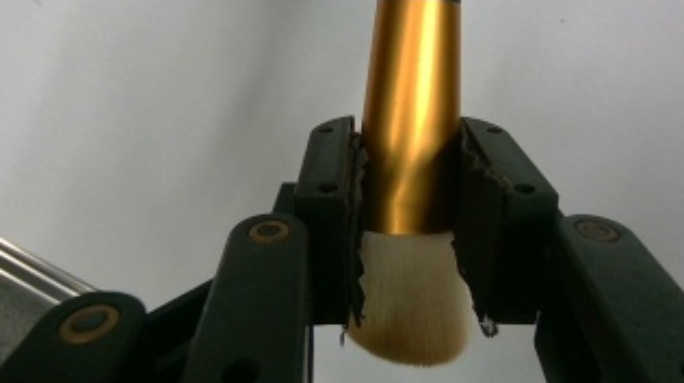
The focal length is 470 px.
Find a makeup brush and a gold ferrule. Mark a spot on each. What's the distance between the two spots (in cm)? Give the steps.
Makeup brush: at (410, 332), depth: about 9.4 cm
Gold ferrule: at (410, 122), depth: about 9.6 cm
Gap across the image: about 4.2 cm
Depth gap = 9.6 - 9.4 = 0.2 cm
Distance = sqrt(gap across the image^2 + depth gap^2) = sqrt(4.2^2 + 0.2^2) = 4.2 cm
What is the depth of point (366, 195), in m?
0.098
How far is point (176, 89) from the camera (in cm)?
21.1
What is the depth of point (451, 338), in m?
0.095
